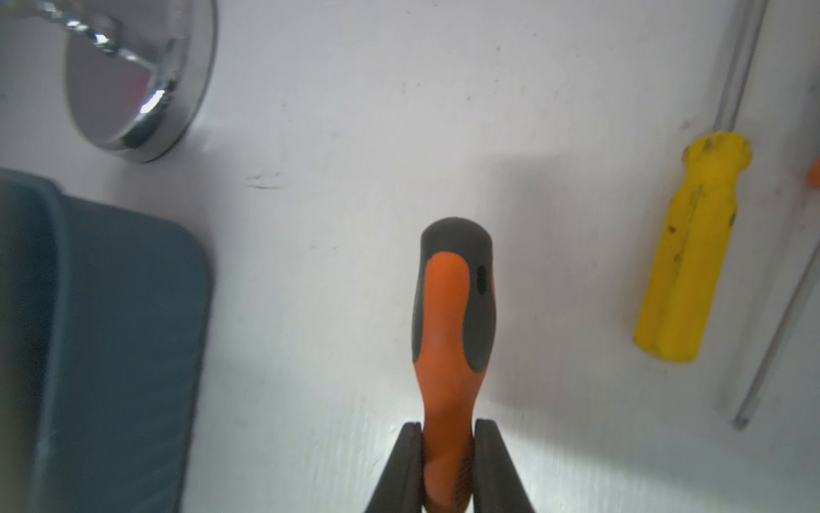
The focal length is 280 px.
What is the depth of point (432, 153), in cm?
13.7
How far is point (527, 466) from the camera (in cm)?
11.7
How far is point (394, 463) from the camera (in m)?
0.07
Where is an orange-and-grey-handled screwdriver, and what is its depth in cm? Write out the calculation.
Position in the image: (454, 311)
Edge pixels: (414, 363), (486, 368)
Size in pixels = sqrt((486 - 414)^2 + (368 - 363)^2) = 72 px
Real size ≈ 1.9 cm
Distance = focal length * real size / size in pixels = 280 * 1.9 / 72 = 7.4 cm
